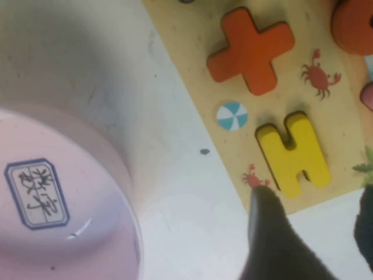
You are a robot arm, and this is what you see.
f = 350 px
Could you estimate how far the equals-sign block located at (294, 152) is from the camera? [centimetres]
=> The camera is 15.9 cm from the equals-sign block located at (294, 152).
distance camera point (29, 36)
[centimetres]
=> Looks like 15.7 cm.
In this picture, how far from the camera is point (344, 11)? [centimetres]
=> About 13.6 cm.
Please tell me the depth of point (59, 205) as seen from the camera. [centimetres]
=> It's about 18.2 cm away.
Estimate the distance that separates the equals-sign block located at (294, 152) and point (29, 36). [centimetres]
=> Roughly 12.9 cm.
How distant is point (297, 171) from point (59, 205)? [centimetres]
=> Just about 11.9 cm.
Which is the far one, point (35, 52) or point (298, 227)?
=> Point (298, 227), by depth.
